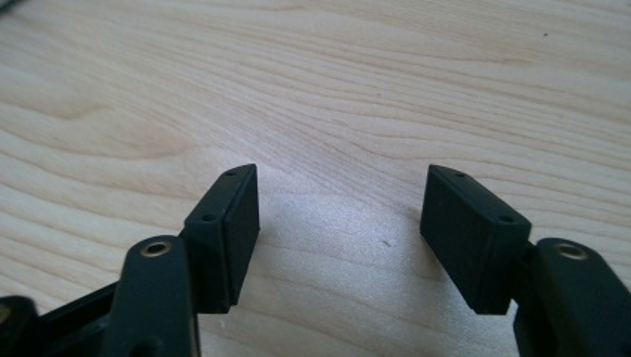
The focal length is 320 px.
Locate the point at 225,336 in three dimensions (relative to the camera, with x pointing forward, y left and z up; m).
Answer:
(0.095, 0.026, -0.047)

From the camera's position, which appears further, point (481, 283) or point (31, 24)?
point (31, 24)

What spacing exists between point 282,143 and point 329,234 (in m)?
0.042

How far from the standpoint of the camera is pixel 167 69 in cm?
15.2

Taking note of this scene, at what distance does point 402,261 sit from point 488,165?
51 mm

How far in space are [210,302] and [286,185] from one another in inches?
2.16

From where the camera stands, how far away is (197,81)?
0.484 feet

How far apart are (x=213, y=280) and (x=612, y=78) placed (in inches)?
7.01

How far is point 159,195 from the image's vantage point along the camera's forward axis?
0.389 ft

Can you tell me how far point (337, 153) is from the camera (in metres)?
0.124

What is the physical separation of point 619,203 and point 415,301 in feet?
0.267

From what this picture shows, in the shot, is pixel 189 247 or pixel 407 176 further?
pixel 407 176

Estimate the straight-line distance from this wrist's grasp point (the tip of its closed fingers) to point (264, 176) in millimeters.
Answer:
30

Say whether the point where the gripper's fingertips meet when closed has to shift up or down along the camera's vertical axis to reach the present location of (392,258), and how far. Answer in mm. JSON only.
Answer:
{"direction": "down", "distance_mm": 19}

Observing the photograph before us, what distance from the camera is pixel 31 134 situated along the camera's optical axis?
5.33 inches

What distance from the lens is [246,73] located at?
148 millimetres

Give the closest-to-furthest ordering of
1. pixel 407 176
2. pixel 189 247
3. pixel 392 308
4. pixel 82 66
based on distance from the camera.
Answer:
1. pixel 189 247
2. pixel 392 308
3. pixel 407 176
4. pixel 82 66

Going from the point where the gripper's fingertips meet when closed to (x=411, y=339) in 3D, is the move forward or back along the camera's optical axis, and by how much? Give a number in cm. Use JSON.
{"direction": "back", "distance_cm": 2.0}

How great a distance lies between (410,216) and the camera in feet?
0.364

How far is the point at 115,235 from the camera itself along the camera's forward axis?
0.111 m

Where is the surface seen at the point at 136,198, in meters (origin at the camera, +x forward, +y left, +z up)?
(0.118, 0.066, -0.007)

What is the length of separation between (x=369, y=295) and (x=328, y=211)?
0.030 m

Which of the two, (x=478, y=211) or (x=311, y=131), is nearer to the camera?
(x=478, y=211)

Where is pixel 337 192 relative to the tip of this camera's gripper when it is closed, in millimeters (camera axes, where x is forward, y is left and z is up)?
(4, 1, 1)

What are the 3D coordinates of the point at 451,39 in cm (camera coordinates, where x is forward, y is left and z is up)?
(15.5, -6.6, 6.7)

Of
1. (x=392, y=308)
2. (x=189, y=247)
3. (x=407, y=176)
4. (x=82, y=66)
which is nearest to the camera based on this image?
(x=189, y=247)

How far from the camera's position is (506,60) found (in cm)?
14.6
